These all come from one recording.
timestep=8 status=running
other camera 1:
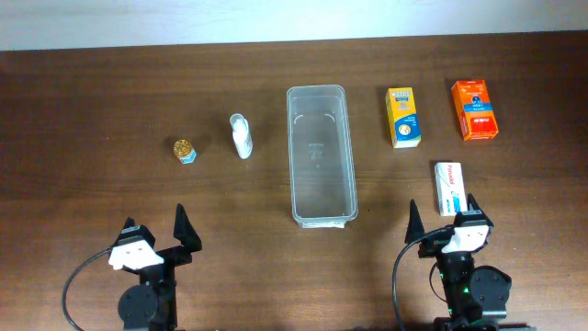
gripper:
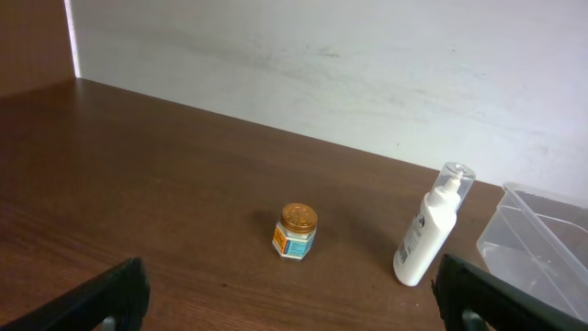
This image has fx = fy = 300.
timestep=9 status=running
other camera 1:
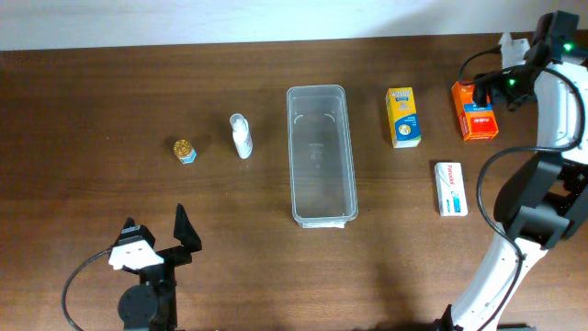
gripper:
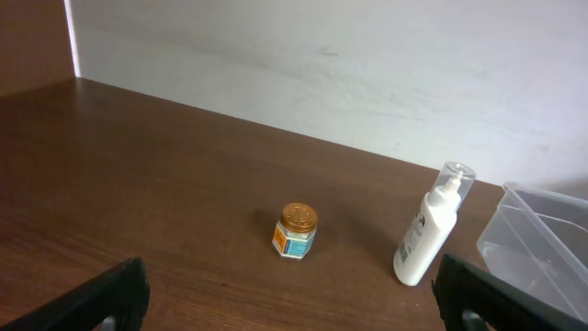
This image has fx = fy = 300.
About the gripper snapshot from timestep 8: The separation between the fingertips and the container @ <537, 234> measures 32.8cm.
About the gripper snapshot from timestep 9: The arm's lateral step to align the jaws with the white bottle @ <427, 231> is 12.9cm right.
